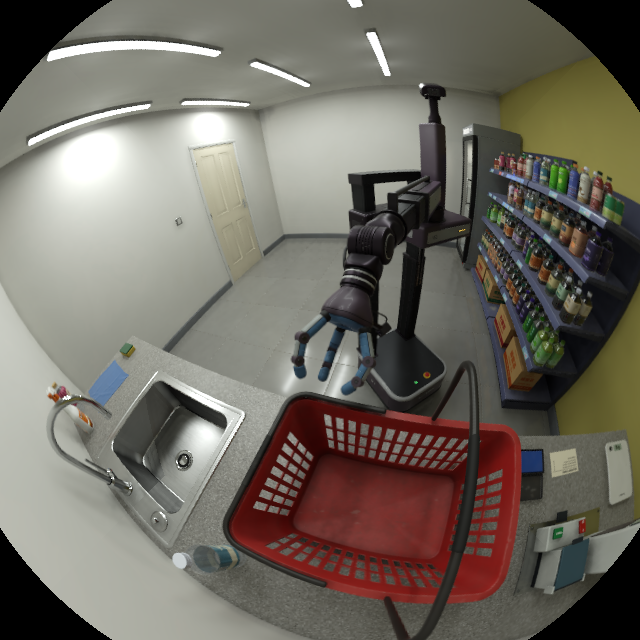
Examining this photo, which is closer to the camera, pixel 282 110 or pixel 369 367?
pixel 369 367

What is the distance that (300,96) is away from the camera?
2.329m

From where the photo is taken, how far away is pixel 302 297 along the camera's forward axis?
8.722 feet

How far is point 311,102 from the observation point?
2401 mm

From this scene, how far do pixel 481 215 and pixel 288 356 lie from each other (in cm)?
276.3

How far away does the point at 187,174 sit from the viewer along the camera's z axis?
2001 mm

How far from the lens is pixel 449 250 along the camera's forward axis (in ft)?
10.387

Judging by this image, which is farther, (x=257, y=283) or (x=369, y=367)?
(x=257, y=283)

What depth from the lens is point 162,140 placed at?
1.519 m

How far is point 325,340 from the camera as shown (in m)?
2.086

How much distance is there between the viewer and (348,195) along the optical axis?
3345mm

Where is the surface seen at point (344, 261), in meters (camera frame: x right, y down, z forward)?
(0.044, -0.105, 0.403)

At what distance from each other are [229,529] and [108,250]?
234.6 cm

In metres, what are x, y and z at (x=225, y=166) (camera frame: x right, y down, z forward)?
(-1.308, -2.125, 2.505)

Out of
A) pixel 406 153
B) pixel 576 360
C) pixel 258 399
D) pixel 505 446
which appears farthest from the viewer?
pixel 406 153

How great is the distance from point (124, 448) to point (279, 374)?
4.454 ft

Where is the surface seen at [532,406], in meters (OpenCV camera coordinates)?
(1.610, 0.655, 1.123)

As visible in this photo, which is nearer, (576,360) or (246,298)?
(576,360)

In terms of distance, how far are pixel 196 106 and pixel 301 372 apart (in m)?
3.343

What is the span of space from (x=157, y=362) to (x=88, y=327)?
1.423 m

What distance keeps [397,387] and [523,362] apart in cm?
95.5

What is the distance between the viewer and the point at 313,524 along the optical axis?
14.58 inches

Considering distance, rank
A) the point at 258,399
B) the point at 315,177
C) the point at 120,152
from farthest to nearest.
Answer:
the point at 315,177, the point at 120,152, the point at 258,399
